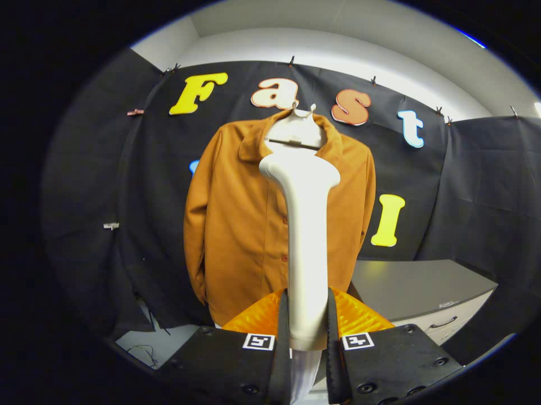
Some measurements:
Is the spot at (x=212, y=103) or is the spot at (x=241, y=154) the farther one from the camera? Tell me briefly.

The spot at (x=212, y=103) is deeper.

Give a pixel on a brown shirt, and its distance along the optical axis in mm.

(x=238, y=225), 407 mm

Point to the grey cabinet, then give the depth in mm.

(x=424, y=290), 288 mm

